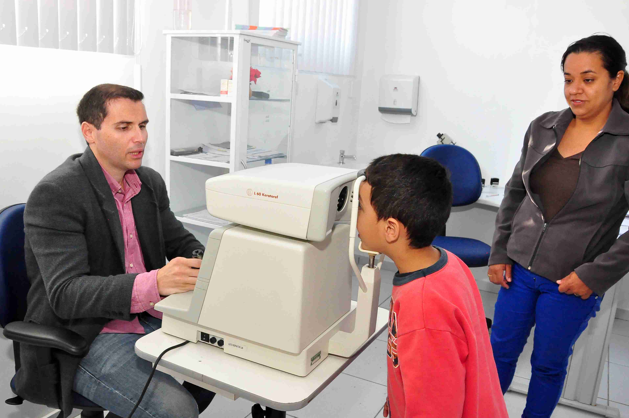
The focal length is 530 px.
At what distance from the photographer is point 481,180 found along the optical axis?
3.24m

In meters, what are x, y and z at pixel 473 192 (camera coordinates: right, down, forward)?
(0.96, -0.10, 3.18)

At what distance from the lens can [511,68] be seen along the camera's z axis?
11.6 feet

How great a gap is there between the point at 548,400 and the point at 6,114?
82.8 inches

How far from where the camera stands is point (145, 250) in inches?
65.3

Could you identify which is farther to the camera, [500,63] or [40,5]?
[500,63]

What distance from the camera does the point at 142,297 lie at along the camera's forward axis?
52.5 inches

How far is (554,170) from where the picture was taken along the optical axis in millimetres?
1787

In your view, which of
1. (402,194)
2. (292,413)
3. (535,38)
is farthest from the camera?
(535,38)

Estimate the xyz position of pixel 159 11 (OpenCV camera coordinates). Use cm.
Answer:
(-70, -89, 238)

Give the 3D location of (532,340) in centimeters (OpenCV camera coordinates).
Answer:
(122, 74, 295)

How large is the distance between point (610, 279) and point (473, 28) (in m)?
2.43

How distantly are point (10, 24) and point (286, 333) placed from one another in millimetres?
1392

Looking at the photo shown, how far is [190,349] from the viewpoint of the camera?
1.24m

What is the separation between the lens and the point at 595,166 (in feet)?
5.54

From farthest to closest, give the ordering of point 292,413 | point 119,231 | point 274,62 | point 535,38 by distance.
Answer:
1. point 535,38
2. point 274,62
3. point 292,413
4. point 119,231

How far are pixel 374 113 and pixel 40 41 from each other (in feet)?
8.60

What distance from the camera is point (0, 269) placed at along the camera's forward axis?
1.49m

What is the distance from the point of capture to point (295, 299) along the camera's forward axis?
1.11m

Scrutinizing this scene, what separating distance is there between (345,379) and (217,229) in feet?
5.20

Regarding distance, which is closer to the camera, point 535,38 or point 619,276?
point 619,276

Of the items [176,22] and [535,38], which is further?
[535,38]

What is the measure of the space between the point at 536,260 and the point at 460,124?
2.11 m
